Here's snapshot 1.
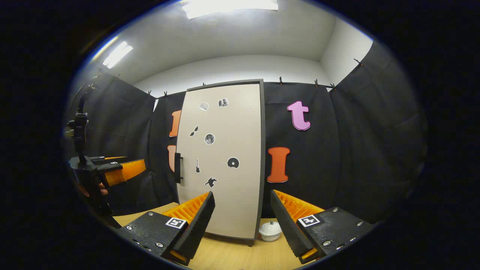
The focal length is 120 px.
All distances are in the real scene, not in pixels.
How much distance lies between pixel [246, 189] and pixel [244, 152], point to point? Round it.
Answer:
14 cm
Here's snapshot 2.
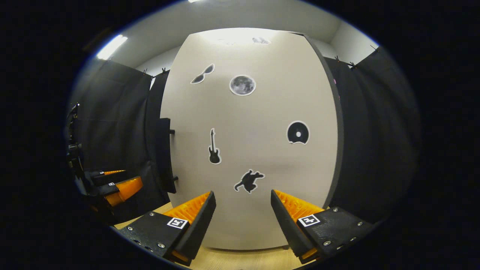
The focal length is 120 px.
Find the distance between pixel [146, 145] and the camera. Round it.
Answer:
55 cm
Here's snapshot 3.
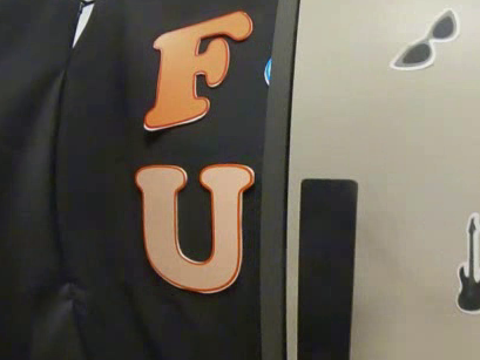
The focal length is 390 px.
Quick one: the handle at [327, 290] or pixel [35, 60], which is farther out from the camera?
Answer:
Pixel [35, 60]
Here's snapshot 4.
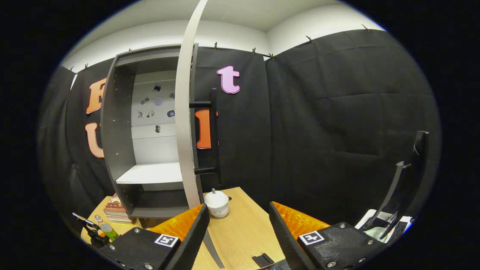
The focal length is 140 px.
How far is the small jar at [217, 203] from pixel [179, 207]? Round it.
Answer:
18 cm
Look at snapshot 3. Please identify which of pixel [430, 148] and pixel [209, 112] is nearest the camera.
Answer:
Pixel [430, 148]
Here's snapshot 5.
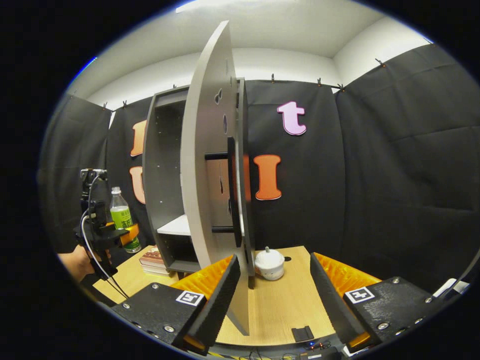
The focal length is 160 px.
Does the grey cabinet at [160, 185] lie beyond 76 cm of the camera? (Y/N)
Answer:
N
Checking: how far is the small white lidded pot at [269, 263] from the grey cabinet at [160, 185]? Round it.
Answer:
55 cm
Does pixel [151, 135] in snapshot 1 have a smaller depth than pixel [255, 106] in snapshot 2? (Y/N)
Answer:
N
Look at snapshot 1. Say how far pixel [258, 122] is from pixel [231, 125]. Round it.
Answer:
10 cm
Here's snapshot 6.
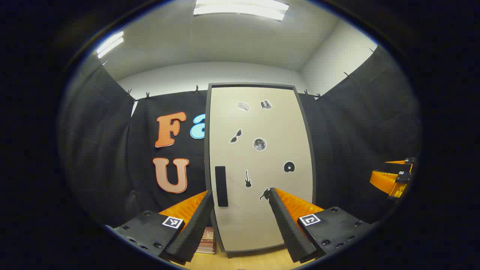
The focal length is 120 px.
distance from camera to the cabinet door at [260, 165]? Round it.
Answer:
37 cm
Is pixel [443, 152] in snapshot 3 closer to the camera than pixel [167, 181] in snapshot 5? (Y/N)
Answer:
Y
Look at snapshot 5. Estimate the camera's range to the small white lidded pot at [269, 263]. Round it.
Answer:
53 cm
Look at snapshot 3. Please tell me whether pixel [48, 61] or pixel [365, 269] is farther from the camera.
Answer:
Pixel [48, 61]
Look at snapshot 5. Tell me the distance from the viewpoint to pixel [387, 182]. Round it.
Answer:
57 cm
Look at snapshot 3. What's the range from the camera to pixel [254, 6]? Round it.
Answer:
87 cm
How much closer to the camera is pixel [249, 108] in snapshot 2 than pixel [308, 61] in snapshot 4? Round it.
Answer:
58 cm
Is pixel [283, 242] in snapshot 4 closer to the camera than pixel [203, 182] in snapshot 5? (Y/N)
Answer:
Y
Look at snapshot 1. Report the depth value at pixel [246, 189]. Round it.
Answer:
37 cm
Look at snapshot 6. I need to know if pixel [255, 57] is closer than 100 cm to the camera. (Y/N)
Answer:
N
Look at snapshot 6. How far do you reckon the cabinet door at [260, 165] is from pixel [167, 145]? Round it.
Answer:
77 cm
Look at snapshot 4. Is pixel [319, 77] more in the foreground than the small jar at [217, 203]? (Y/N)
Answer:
N
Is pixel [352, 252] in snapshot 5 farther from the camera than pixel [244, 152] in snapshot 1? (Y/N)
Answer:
Y
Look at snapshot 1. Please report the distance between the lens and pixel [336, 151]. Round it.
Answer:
71 cm
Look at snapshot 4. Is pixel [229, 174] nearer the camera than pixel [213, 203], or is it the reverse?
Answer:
Pixel [213, 203]
